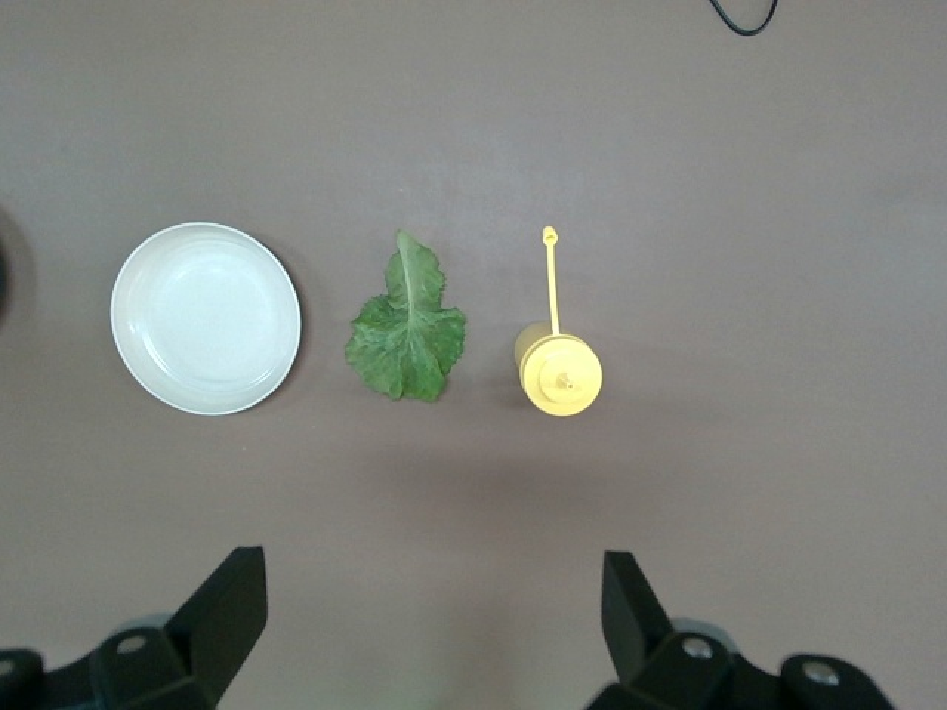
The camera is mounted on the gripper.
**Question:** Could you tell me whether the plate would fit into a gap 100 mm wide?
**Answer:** no

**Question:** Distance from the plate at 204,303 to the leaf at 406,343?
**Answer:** I get 218 mm.

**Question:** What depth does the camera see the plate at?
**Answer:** Roughly 602 mm.

